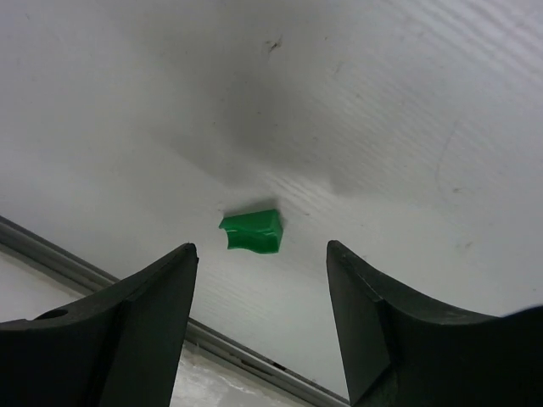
Query: For this image, determine the depth of the spot at pixel [169, 309]. (Unit: cm) Roughly is fine.
Result: The depth is 11 cm.
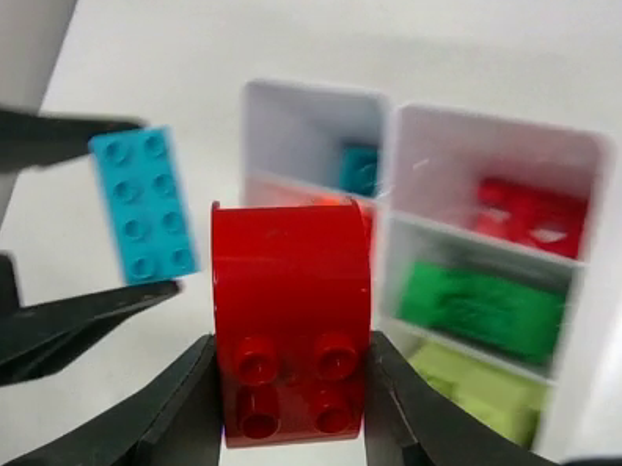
Query: For this image, determine the depth of the spot at pixel [289, 391]. (Unit: cm) Roughly is fine.
Result: The depth is 14 cm.
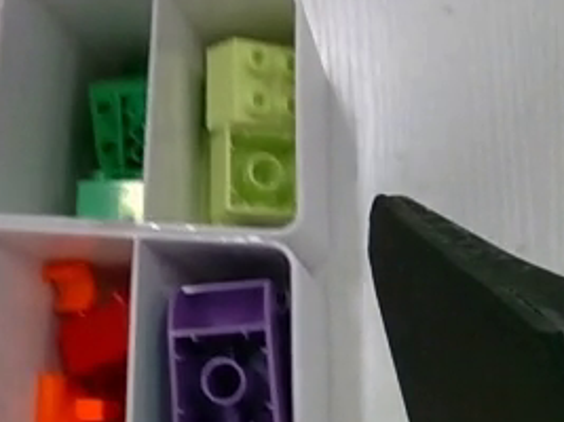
Query: For this image, determine the depth of the spot at pixel [284, 72]. (Unit: cm) Roughly is fine.
Result: The depth is 31 cm.
